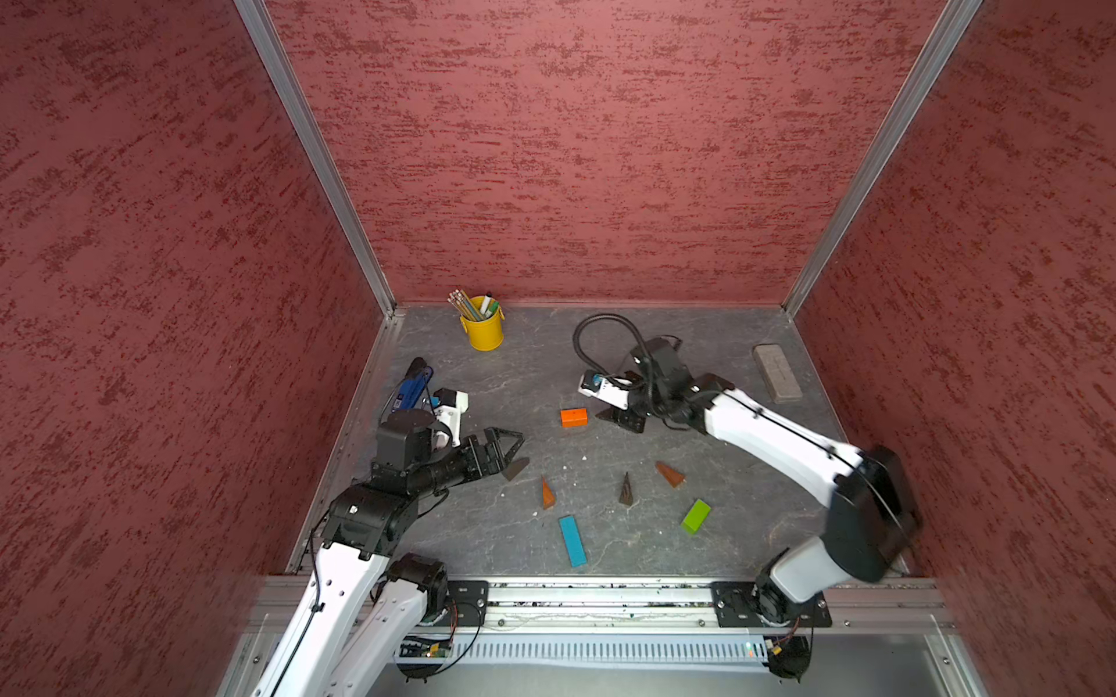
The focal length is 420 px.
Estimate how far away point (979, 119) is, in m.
0.70
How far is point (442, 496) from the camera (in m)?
0.61
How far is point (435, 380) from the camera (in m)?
1.07
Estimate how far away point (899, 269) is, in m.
0.87
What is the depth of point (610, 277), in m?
1.18
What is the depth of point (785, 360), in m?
1.07
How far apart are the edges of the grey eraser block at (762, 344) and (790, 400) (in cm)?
16.4
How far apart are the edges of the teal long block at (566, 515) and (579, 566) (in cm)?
9.2
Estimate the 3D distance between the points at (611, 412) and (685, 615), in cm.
38.4
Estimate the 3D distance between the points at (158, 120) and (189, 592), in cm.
67.2
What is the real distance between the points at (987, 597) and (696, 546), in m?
0.45
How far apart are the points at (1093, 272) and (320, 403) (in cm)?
131.8
